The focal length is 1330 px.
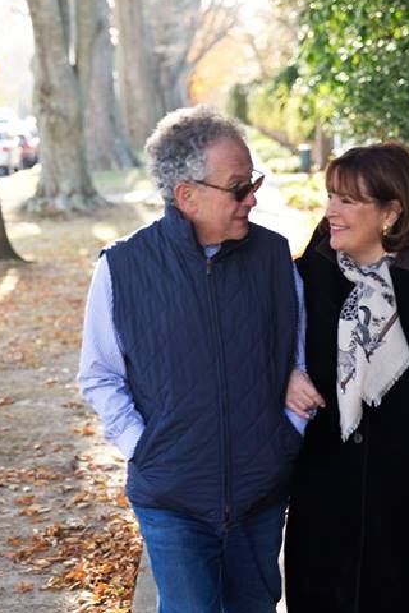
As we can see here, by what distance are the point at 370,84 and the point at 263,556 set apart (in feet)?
36.9

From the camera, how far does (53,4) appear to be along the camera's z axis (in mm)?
23626

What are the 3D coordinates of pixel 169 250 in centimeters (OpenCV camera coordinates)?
(-10, -15, 370)

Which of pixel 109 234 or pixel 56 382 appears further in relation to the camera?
pixel 109 234

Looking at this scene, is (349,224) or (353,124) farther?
(353,124)

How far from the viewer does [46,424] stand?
9967 millimetres

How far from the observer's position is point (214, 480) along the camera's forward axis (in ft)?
12.0

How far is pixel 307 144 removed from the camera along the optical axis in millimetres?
38768

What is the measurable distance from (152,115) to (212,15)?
88.3 feet

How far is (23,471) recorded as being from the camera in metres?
8.62

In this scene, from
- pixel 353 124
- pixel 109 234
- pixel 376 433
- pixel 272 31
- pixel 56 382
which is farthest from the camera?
pixel 272 31

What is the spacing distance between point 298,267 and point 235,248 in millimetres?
233

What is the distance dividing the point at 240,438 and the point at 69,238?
1943 cm

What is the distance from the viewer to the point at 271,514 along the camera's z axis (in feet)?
12.6

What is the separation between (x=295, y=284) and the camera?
12.5ft

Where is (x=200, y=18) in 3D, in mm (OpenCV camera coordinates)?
(-206, -13473, 62358)

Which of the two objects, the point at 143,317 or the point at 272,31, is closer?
the point at 143,317

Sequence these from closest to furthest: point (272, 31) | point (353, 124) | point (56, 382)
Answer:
point (56, 382), point (353, 124), point (272, 31)

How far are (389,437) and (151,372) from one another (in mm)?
673

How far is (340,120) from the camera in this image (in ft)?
59.7

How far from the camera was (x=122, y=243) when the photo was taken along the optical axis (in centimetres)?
378

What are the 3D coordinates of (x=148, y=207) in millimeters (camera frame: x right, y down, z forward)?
(-1173, -2093, 28203)

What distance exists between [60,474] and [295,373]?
5.05 meters
